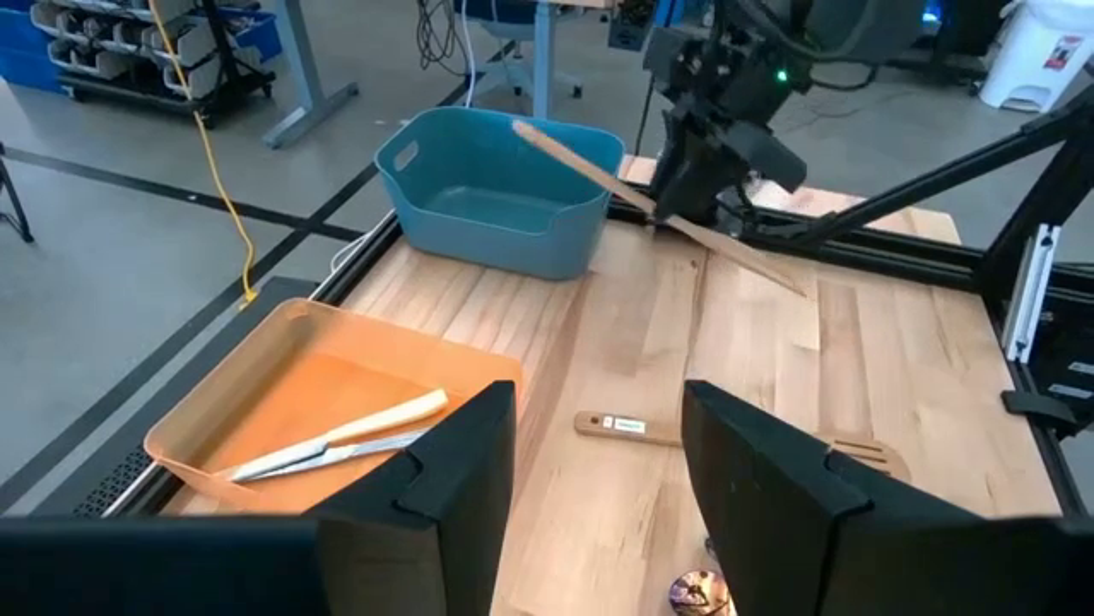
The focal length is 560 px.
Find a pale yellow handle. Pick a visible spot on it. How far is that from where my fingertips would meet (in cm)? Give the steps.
Where the fingertips would meet: at (602, 409), depth ≈ 11.0 cm
Pale yellow handle: at (416, 409), depth ≈ 50.9 cm
Forward = object depth - fingertip depth = 50.9 - 11.0 = 39.9 cm
Right of the fingertips ≈ -13.5 cm
Down from the fingertips ≈ 7.0 cm
Straight-line distance = √(forward² + right² + down²) = √(39.9² + (-13.5)² + 7.0²) = 42.7 cm
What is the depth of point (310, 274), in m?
1.944
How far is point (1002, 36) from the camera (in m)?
3.304
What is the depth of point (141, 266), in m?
1.946
